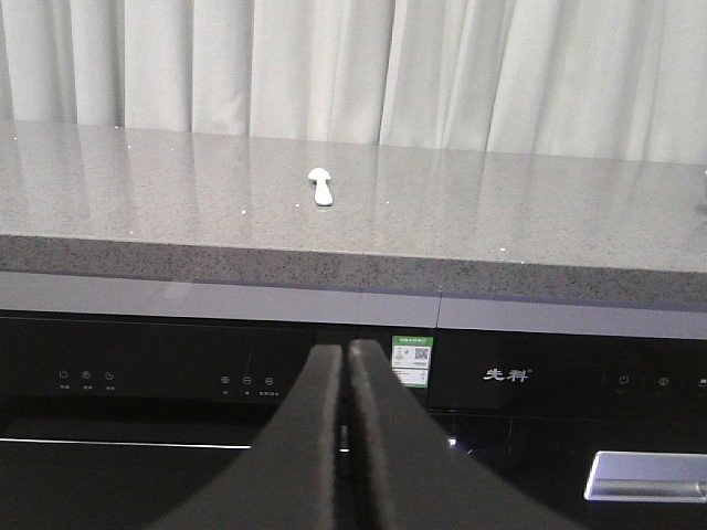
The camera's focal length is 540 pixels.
By my estimate, the spot at pixel 151,34 is one thousand seventy-five millimetres from the camera.
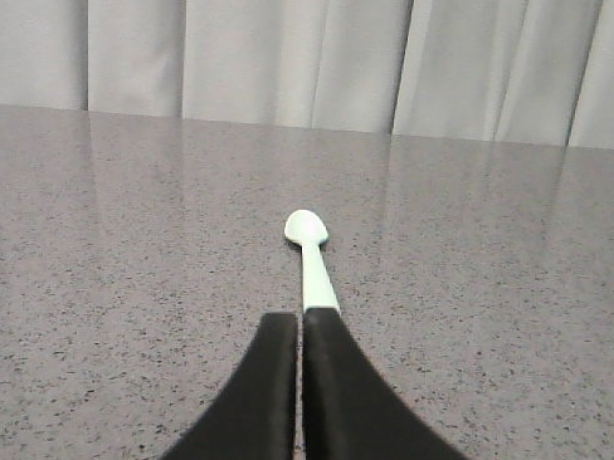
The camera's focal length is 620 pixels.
By my estimate, the spot at pixel 191,417 is two hundred eighty-seven millimetres from the camera.
